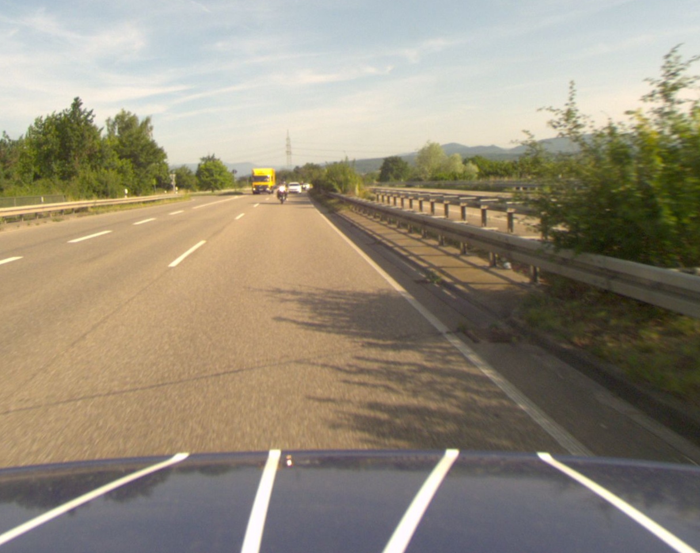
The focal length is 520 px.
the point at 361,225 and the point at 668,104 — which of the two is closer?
the point at 668,104

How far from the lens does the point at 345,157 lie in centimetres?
3398

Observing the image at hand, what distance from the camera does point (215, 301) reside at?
7372 mm

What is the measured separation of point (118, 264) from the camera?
10.4m

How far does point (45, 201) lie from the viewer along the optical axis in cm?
2574

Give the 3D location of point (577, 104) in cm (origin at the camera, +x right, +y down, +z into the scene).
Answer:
(235, -184, 573)

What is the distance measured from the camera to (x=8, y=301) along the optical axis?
7.19m

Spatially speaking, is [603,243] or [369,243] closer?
[603,243]

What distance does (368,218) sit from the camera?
1931cm

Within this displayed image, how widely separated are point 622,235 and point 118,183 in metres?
40.9

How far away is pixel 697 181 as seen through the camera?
4296mm

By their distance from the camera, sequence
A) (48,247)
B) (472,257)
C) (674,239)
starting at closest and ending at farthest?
(674,239)
(472,257)
(48,247)

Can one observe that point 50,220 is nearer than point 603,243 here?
No

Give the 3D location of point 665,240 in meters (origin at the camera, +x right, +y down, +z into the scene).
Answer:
(2.24, -0.30, 4.20)

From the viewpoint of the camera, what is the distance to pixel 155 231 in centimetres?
1726

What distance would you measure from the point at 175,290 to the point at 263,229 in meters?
9.71

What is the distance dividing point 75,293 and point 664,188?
7551 mm

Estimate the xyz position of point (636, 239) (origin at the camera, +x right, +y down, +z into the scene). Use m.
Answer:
(2.22, -0.34, 4.57)

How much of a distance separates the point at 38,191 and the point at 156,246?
19383 mm

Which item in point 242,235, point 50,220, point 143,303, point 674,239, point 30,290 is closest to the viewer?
point 674,239

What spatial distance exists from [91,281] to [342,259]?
4851 millimetres

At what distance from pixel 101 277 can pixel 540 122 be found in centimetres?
742

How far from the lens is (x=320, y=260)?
420 inches
